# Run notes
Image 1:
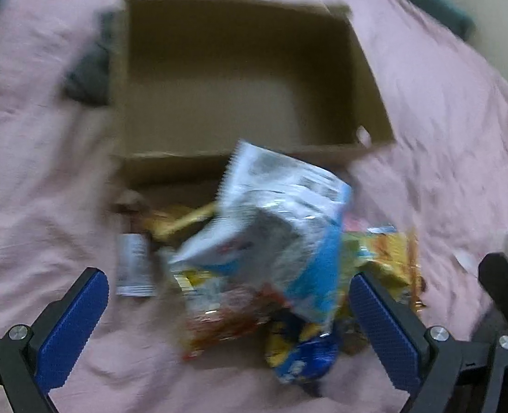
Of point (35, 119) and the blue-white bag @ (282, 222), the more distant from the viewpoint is point (35, 119).
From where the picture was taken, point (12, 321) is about 16.8 cm away.
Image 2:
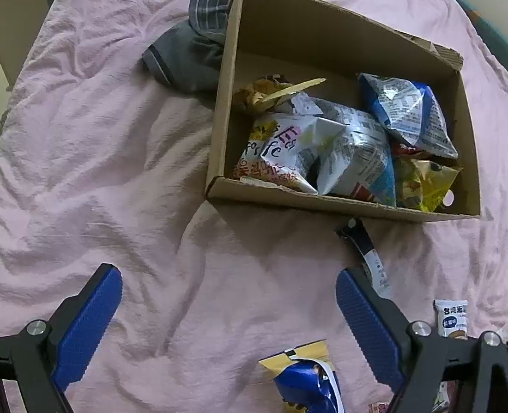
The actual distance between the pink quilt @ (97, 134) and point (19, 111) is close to 11.2 cm.
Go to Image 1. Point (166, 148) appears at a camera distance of 29.7 cm.
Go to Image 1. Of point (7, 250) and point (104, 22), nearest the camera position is point (7, 250).
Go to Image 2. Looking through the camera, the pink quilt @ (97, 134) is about 25.1 cm away.
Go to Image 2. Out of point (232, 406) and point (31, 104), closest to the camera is point (232, 406).
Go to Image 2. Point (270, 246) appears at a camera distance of 24.9 cm.
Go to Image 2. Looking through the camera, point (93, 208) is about 20.9 cm away.
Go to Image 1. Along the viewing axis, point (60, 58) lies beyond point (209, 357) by 13.9 cm.
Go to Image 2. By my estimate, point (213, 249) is 23.5 cm from the camera.
